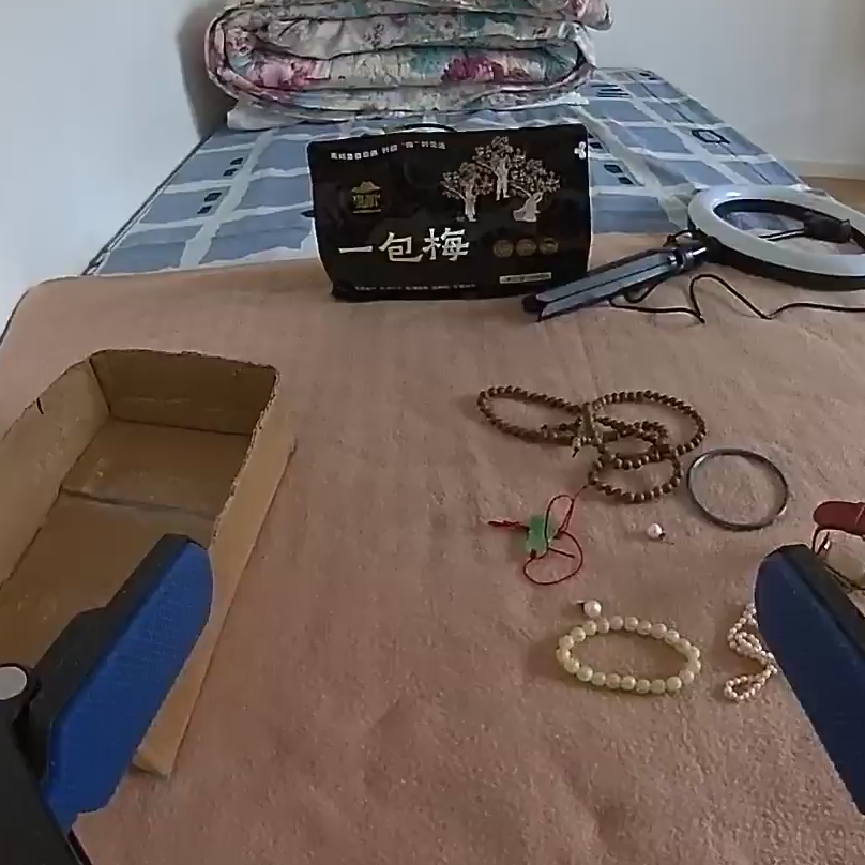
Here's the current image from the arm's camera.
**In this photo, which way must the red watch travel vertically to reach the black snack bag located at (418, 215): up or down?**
Up.

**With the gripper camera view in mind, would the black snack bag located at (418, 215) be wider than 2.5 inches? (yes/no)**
Yes.

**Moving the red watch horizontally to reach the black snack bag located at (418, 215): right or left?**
Left.

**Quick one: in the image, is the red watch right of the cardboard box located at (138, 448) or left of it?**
Right.

